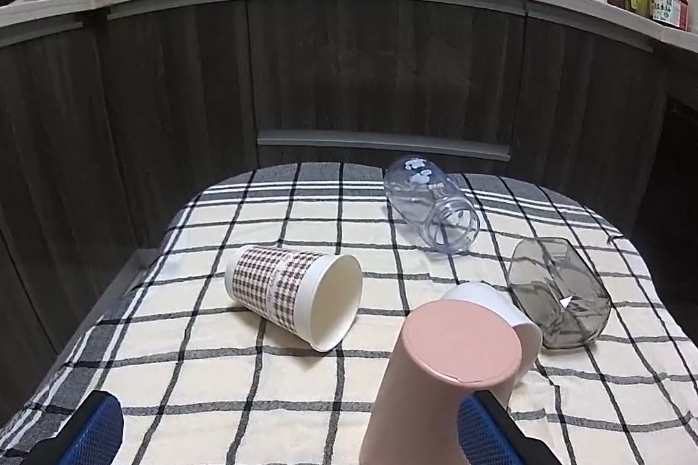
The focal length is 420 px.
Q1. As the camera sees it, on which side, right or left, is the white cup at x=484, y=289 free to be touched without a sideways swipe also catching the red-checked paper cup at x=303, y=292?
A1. right

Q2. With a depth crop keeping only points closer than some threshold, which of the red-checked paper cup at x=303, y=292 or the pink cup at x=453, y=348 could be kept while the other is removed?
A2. the pink cup

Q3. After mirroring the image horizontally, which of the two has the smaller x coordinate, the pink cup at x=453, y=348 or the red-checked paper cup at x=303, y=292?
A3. the pink cup

